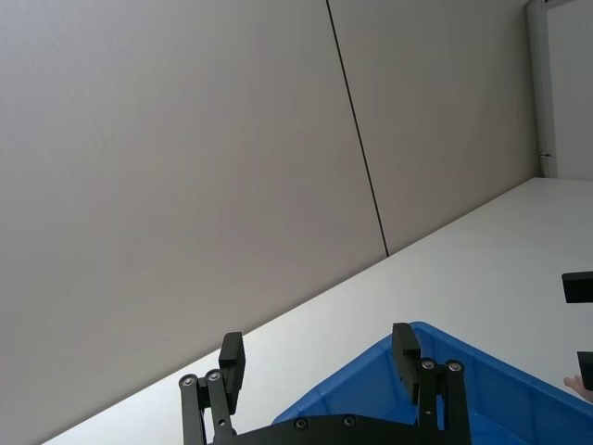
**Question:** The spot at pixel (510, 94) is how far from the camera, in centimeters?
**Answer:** 71.1 centimeters

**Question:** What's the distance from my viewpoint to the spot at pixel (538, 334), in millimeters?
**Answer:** 384 millimeters

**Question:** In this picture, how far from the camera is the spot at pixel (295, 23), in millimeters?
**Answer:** 507 millimeters

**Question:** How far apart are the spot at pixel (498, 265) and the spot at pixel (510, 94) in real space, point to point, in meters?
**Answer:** 0.387 meters

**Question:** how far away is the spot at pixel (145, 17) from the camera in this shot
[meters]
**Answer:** 0.426 meters

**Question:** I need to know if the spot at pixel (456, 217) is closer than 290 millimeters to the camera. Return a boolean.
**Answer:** false

